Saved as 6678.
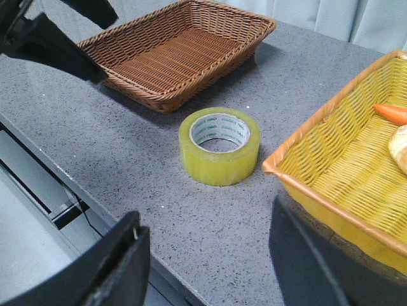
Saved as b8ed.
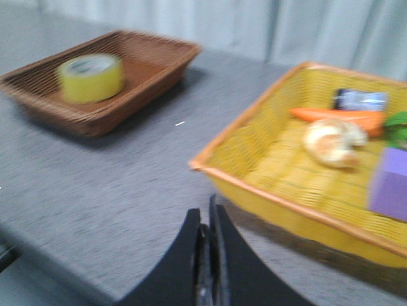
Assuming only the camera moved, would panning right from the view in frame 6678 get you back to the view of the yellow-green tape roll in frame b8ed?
yes

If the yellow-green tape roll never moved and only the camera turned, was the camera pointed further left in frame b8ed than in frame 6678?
no

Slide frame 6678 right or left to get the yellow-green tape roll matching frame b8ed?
left

